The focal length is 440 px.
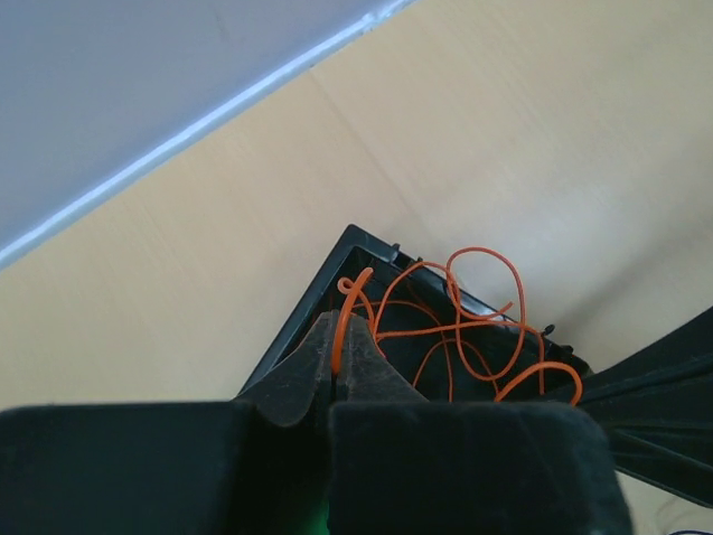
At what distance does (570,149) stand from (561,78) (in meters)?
0.056

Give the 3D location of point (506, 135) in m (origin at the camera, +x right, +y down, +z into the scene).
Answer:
(0.109, -0.096, 0.318)

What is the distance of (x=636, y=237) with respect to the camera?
299mm

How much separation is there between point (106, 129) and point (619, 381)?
0.322 meters

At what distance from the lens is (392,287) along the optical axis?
0.283 m

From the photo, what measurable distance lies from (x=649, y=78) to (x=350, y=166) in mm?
229

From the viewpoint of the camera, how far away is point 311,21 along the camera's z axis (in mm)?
316

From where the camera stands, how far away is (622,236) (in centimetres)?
30.0

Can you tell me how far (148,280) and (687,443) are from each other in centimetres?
31.8

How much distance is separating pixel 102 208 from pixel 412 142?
23.6 centimetres

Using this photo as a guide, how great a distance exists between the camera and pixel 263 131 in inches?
12.99

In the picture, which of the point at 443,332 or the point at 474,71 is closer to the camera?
the point at 443,332

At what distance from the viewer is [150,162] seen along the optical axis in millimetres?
331

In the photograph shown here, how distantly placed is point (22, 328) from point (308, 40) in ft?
0.977

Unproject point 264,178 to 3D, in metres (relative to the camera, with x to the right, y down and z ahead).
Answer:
(-0.067, -0.065, 0.324)

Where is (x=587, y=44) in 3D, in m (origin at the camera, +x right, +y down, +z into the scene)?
(0.173, -0.168, 0.327)

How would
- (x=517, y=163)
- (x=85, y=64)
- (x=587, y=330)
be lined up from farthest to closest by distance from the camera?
1. (x=517, y=163)
2. (x=587, y=330)
3. (x=85, y=64)

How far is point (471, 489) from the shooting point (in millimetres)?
30

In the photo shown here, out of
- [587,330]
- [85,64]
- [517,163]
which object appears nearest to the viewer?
[85,64]

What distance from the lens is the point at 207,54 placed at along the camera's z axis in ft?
0.940

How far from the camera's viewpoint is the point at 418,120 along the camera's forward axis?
32.4 cm

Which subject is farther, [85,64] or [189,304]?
[189,304]

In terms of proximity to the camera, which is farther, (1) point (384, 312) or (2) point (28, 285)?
(2) point (28, 285)
